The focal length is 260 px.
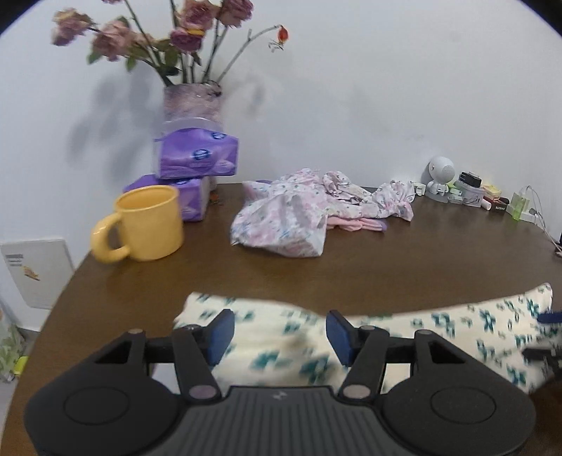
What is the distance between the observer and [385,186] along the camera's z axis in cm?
51.1

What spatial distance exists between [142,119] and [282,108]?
347 millimetres

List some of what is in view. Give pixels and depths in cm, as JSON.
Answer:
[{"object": "yellow mug", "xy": [151, 225], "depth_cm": 30.4}, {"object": "crumpled pink floral garment", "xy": [291, 214], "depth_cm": 30.5}]

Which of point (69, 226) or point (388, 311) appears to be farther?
point (69, 226)

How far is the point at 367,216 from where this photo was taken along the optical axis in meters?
0.454

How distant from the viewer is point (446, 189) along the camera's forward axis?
26.18 inches

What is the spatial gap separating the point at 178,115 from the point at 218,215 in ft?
0.705

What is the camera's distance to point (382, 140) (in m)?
0.630

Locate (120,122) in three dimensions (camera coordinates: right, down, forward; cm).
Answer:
(-40.1, -32.9, 50.3)

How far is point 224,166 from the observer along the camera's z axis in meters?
0.414

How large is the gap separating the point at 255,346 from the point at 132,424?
0.532 ft

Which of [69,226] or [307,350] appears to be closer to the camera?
[307,350]

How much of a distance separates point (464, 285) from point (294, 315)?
280 mm

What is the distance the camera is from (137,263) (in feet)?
1.047

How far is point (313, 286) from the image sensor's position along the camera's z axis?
30.8cm

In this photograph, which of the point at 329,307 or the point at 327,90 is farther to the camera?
the point at 327,90

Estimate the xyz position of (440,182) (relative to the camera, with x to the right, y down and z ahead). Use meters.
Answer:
(0.478, -0.215, 0.656)

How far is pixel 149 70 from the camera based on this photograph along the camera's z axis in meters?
0.449
